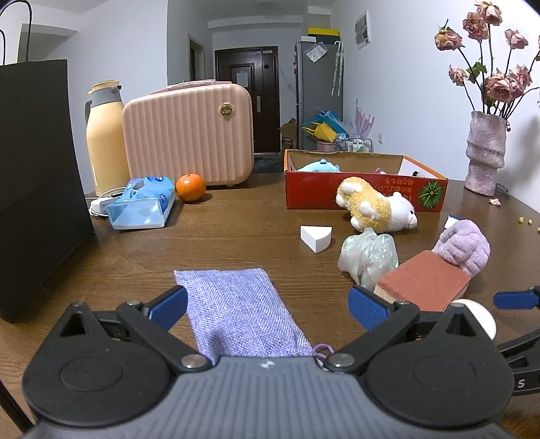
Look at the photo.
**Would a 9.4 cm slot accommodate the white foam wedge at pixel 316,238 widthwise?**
Yes.

